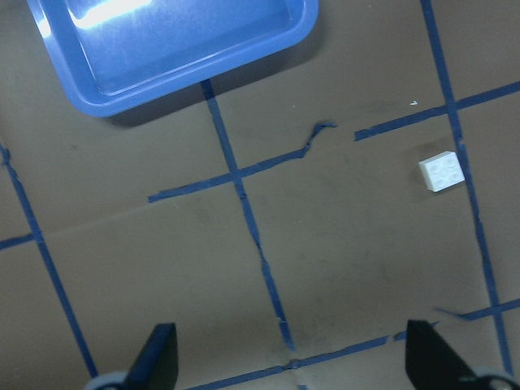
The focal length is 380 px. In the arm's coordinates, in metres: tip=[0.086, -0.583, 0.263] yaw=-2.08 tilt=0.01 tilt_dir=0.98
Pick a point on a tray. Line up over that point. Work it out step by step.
Tray: at (82, 101)
Going straight down, the gripper lands at: (276, 221)
Gap right in the image ≈ -0.192 m
Gap up in the image ≈ 0.130 m
Image right, in the arm's axes = (cos(yaw), sin(yaw)) = (cos(-2.08), sin(-2.08)) = (-0.487, -0.873)
Image up, in the arm's axes = (-sin(yaw), cos(yaw)) = (0.873, -0.487)
Move = gap right × image right + gap up × image up = -0.192 × (-0.487, -0.873) + 0.130 × (0.873, -0.487) = (0.207, 0.104) m
New position = tip + move = (0.086, -0.583) + (0.207, 0.104) = (0.293, -0.479) m
Distance to move = √(0.207² + 0.104²) = 0.232 m
Already lined up (within 0.02 m)? 0.232 ≥ 0.02, so no
